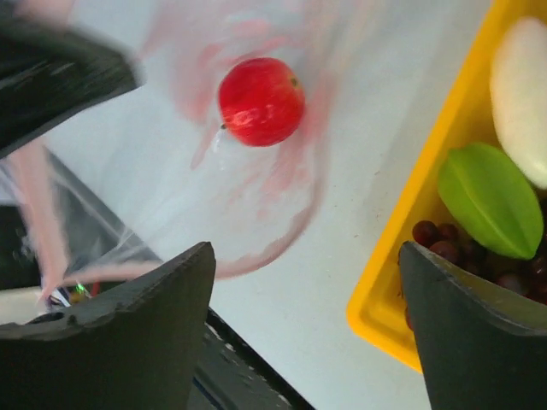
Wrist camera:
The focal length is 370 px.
Determine how far the end effector tips are from the tray at pixel 374,312. Report lengths in centimeters.
17.0 centimetres.
The bag at pixel 285,201 is how far from the camera? Report lengths in centimeters.
38.2 centimetres.
Which side would I find the bag at pixel 285,201 on relative to my fingers, left or right?
Left.
